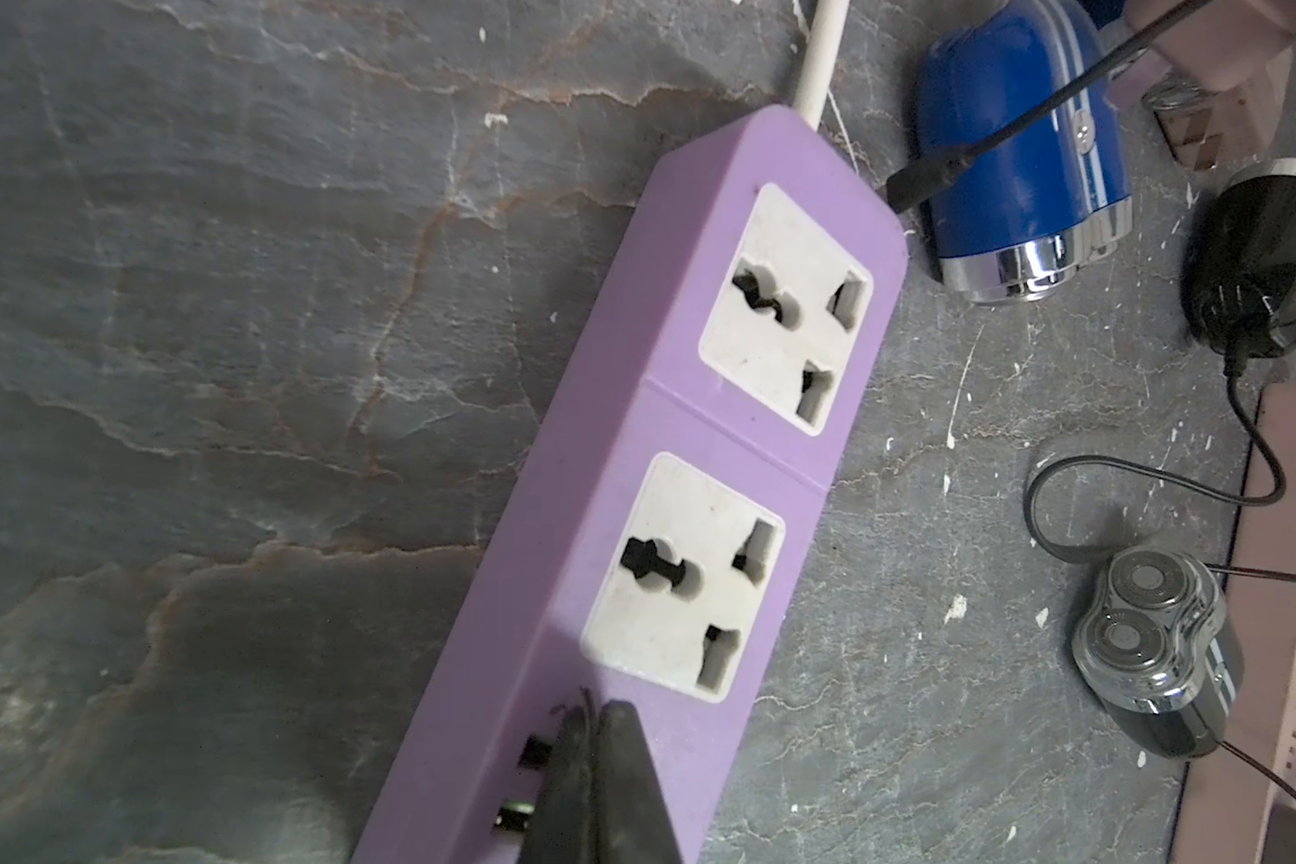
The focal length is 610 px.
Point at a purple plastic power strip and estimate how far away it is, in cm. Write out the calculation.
Location: (727, 436)
Opposite edges: (505, 509), (780, 628)
Size in pixels = sqrt((780 - 505)**2 + (628 - 509)**2) = 300 px
Physical size ~ 5.6 cm
Depth = focal length * physical size / size in pixels = 610 * 5.6 / 300 = 11.4 cm
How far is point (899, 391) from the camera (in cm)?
17.5
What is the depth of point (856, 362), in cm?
12.0
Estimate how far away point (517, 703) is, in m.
0.09
